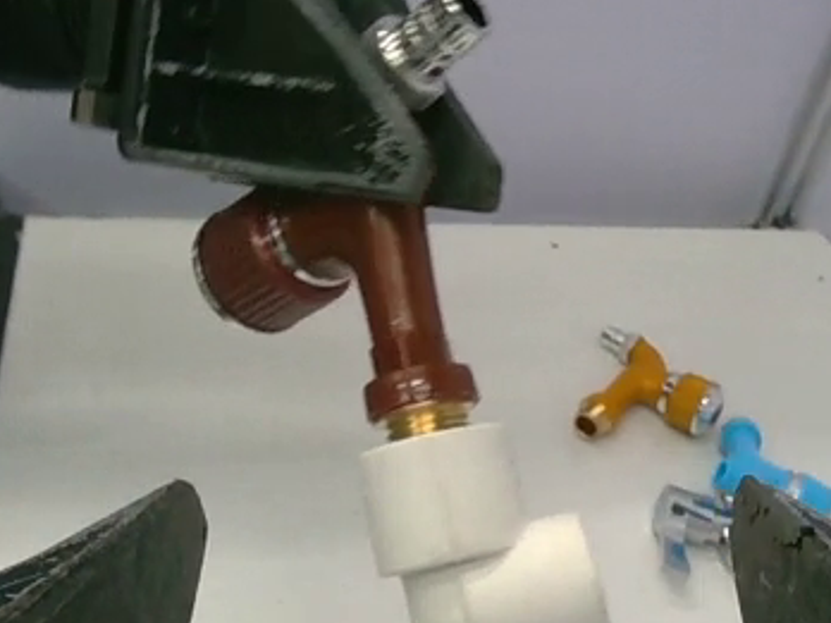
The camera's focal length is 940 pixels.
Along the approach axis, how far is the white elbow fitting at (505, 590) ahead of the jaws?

0.017 m

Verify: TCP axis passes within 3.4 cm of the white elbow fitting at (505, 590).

no

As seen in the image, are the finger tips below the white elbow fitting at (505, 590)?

no

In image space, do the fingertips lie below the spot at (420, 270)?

yes

